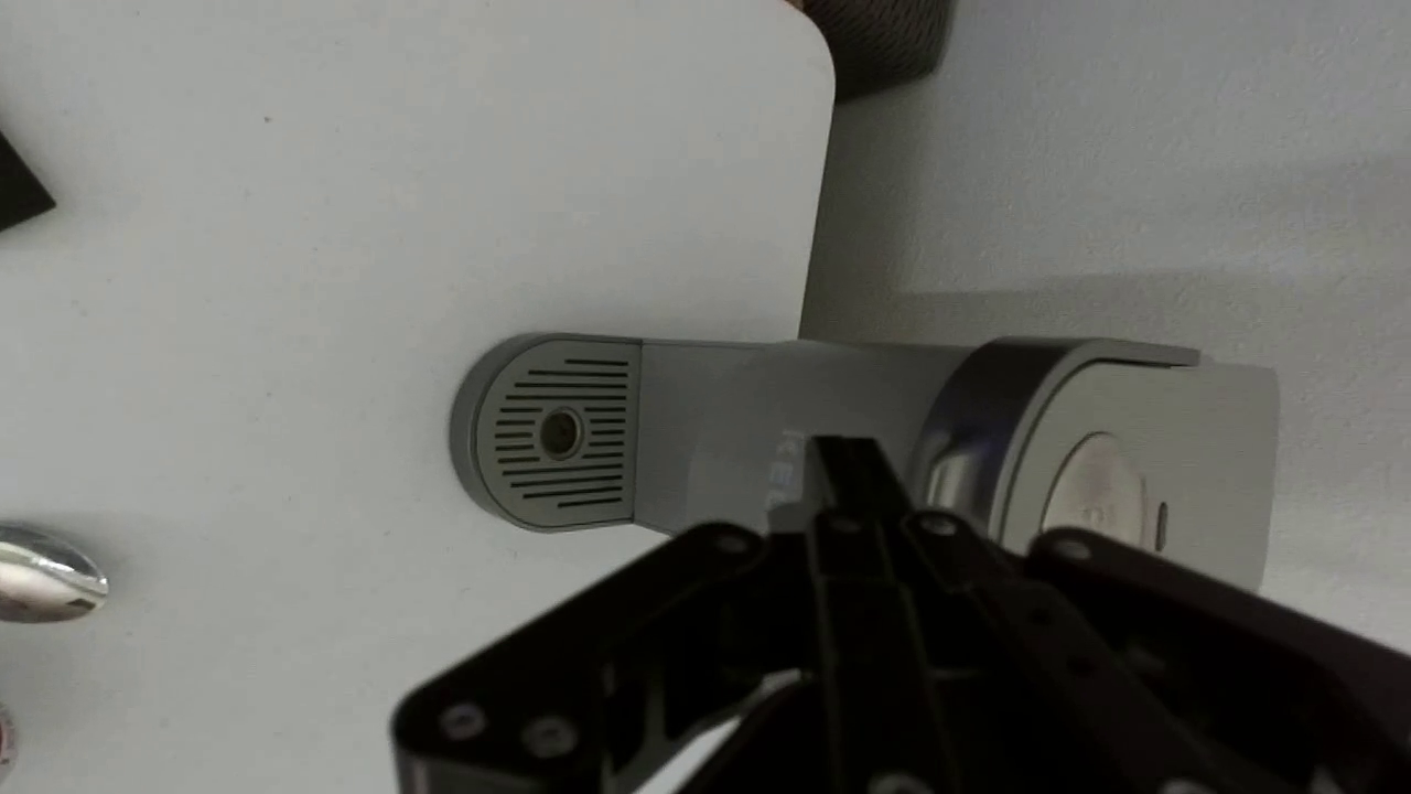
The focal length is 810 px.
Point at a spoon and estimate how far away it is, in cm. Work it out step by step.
Pixel: (51, 577)
Endpoints: (54, 537), (54, 621)
Span in pixels = 621 - 537 = 84 px
Real span: about 3.2 cm
Distance = focal length * real span / span in pixels = 810 * 3.2 / 84 = 30.9 cm
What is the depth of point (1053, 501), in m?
0.21
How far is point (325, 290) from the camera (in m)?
0.37
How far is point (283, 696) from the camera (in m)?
0.37
